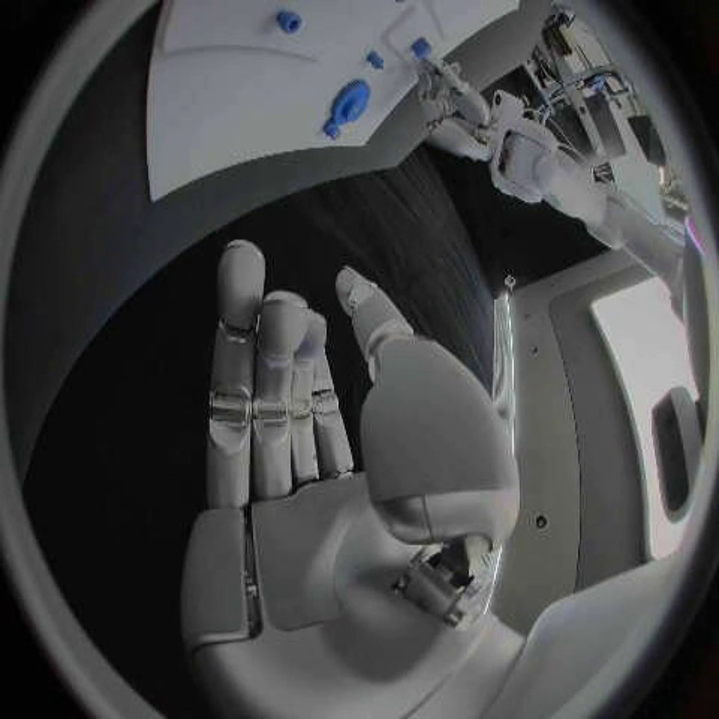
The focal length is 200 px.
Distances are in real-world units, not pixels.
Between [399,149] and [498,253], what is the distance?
277.8 cm

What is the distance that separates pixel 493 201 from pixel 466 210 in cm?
39.3

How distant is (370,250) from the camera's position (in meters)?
0.901

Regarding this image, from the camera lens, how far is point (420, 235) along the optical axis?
1270mm

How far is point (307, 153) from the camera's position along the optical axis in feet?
0.819

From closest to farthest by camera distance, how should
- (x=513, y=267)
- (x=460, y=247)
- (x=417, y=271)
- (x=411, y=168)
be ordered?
(x=417, y=271) < (x=411, y=168) < (x=460, y=247) < (x=513, y=267)

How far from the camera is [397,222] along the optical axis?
3.632ft

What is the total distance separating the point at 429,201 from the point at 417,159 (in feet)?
1.520

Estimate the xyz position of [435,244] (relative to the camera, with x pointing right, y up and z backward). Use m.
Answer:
(0.637, 0.719, -1.418)

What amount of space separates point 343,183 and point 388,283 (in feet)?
1.520

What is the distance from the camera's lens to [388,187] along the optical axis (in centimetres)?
111.7

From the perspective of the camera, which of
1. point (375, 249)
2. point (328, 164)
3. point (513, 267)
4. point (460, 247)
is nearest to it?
point (328, 164)

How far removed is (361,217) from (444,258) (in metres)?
0.928

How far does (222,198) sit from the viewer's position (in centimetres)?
19.1

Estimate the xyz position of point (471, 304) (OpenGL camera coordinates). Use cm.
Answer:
(116.7, 43.2, -179.1)

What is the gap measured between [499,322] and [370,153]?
289.5 cm

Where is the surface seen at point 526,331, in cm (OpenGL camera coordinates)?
(218.7, 27.5, -200.3)

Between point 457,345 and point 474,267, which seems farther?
point 474,267

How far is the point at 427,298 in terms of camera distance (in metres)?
1.189

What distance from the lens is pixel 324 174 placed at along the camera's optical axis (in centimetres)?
35.7

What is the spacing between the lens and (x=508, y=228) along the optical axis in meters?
2.070

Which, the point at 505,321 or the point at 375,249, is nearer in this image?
the point at 375,249

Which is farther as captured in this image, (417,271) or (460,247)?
(460,247)
